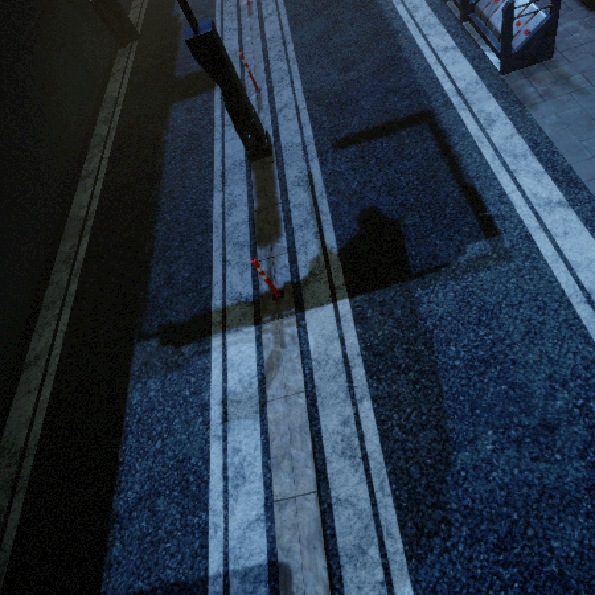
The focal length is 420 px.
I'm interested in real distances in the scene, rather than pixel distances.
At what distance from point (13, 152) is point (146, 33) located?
26.4 ft

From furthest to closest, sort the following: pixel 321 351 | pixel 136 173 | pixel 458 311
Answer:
pixel 136 173, pixel 321 351, pixel 458 311

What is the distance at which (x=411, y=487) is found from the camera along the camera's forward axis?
15.3ft

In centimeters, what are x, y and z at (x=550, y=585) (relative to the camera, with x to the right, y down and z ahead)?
(240, 272, 380)

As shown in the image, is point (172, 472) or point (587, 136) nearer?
point (172, 472)

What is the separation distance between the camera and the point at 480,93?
7728 mm

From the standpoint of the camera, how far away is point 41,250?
9.25 m

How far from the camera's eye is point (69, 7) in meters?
12.9

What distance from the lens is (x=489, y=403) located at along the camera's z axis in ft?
15.8

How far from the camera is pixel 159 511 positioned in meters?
5.61

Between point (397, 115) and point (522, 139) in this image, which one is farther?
point (397, 115)

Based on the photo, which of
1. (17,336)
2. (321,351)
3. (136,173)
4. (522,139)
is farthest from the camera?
(136,173)

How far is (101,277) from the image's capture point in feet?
27.9

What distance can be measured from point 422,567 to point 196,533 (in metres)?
2.67

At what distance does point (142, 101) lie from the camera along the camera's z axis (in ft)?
39.6

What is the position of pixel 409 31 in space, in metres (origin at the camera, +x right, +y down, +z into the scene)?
(2.68, -6.34, 9.70)

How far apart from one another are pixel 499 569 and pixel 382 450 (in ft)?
5.30

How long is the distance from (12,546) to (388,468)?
199 inches

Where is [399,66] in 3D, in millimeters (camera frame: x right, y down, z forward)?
(2290, -5103, 9049)

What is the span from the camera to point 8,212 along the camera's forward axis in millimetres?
8751

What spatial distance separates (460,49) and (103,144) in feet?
29.3

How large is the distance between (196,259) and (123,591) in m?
4.88
